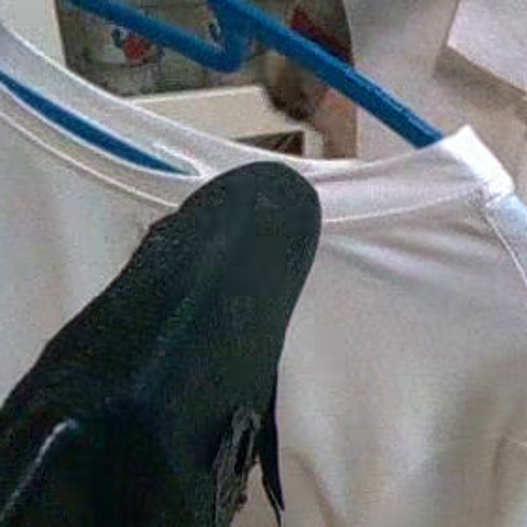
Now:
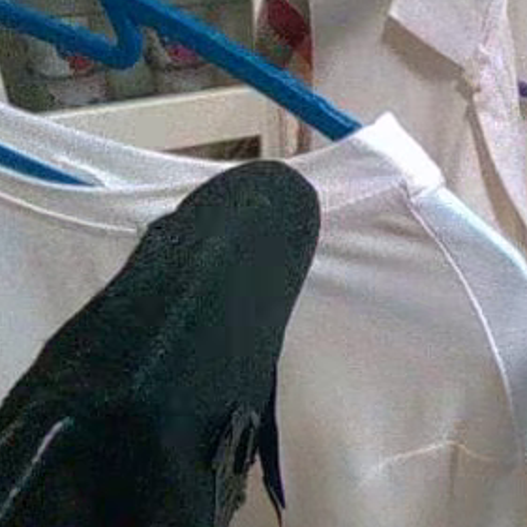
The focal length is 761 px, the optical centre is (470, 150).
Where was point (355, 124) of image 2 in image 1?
[437, 134]
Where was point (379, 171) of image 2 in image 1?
[459, 177]
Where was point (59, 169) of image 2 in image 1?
[156, 157]
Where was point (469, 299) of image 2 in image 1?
out of view
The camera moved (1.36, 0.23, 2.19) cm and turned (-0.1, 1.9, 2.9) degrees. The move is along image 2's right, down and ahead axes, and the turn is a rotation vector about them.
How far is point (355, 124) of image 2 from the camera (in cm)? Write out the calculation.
Match in image 1: (437, 134)
Lens distortion: small
Without the rotation = (437, 134) rotated by (0.1, -1.9, -2.9) degrees = (411, 135)
Shift in x = 411 - 355 = 56 px
Pixels from centre = 411 - 470 = -59 px
Depth = (focal length · move right - pixels from centre · move ahead) / shift = (761 · 1.36 - (-59) · 2.19) / 56 = (1034.96 - (-129.21)) / 56 = 1164.17 / 56 = 20.8 cm
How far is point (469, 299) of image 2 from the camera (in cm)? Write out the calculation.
Match in image 1: out of view, so can't triangulate
Depth by eye ≈ 22.4 cm
